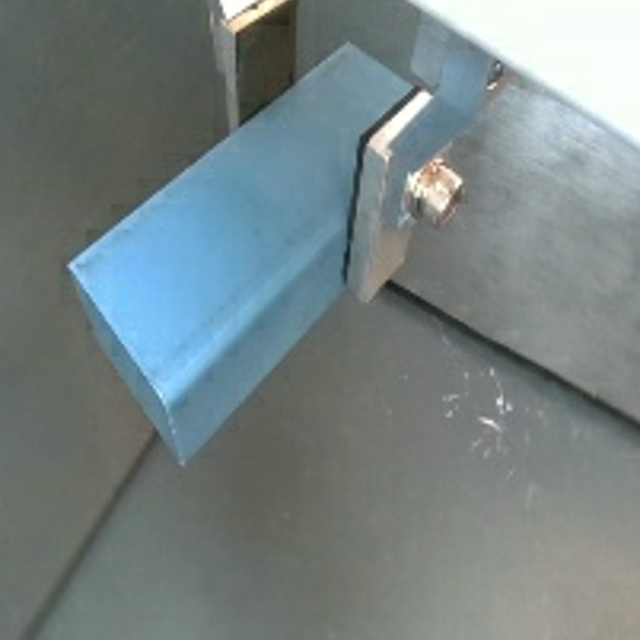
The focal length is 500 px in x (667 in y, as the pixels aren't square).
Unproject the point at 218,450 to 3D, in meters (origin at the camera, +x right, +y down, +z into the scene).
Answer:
(-0.062, 0.060, 0.300)

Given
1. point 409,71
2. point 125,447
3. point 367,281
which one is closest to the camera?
point 367,281

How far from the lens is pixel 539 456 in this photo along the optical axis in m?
0.32

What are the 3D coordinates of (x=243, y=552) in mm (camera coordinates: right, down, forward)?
(-43, 97, 275)

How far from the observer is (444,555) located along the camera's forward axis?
0.928 ft

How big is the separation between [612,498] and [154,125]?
1.057 feet

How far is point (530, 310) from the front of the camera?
1.091ft

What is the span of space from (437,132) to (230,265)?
0.06 metres

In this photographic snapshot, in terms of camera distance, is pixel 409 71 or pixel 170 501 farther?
pixel 409 71

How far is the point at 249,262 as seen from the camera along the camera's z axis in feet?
0.41

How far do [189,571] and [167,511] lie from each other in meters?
0.03

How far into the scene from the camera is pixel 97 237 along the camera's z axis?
273mm

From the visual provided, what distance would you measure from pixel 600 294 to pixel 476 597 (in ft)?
0.52

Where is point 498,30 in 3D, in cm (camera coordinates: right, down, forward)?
(2.4, -3.0, 7.0)

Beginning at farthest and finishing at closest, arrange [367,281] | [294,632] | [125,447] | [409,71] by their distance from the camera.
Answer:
[409,71], [125,447], [294,632], [367,281]

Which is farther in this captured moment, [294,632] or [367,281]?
[294,632]

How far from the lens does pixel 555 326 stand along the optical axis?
0.33 metres

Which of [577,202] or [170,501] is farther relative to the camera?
[577,202]

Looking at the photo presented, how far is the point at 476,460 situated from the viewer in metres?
0.31

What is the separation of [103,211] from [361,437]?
18.4 cm

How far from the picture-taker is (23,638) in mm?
240

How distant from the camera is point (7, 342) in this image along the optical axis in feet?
0.78

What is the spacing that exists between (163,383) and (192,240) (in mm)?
32
